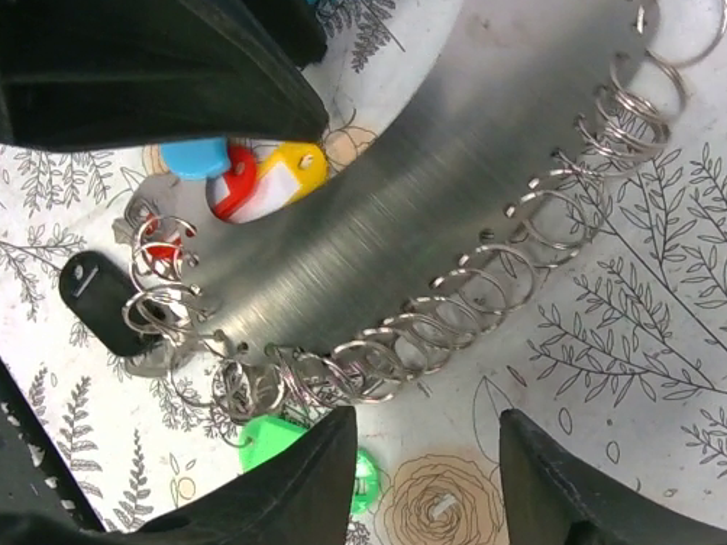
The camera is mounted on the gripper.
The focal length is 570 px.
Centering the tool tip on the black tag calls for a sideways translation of 5 inches left.
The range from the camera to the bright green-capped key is 7 inches.
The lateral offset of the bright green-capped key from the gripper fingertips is 2 inches left.
